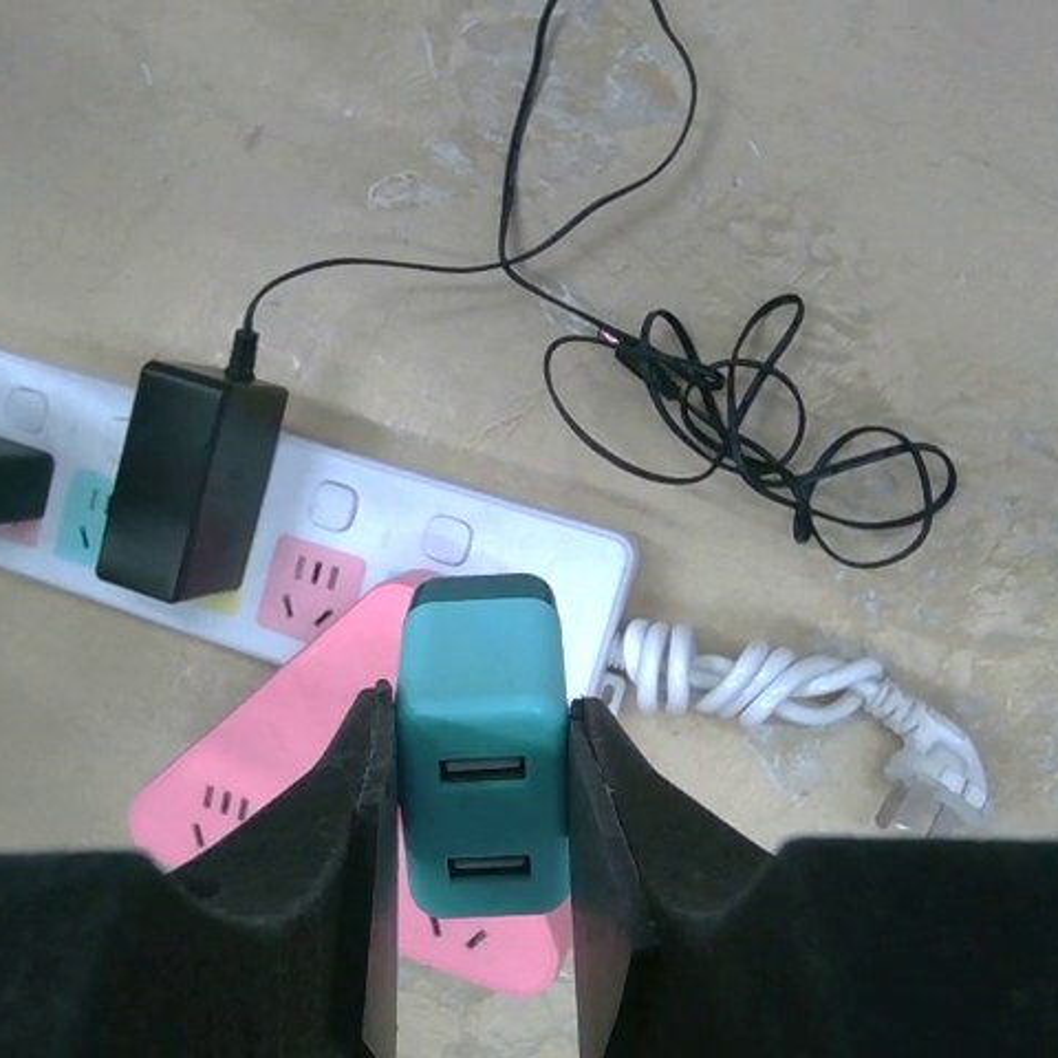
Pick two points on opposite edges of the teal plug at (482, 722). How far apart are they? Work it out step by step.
Actual size ≈ 5.4 cm
Edges: (482, 576), (482, 915)
Size in the image = 915 - 576 = 339 px
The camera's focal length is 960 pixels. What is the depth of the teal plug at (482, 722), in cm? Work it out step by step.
Distance = focal length · actual size / size in the image = 960 · 5.4 / 339 = 15.3 cm
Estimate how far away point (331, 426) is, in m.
0.361
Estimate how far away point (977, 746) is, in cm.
31.9
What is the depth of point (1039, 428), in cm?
31.2
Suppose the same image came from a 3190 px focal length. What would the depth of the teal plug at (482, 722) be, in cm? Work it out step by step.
Distance = focal length · actual size / size in the image = 3190 · 5.4 / 339 = 50.8 cm
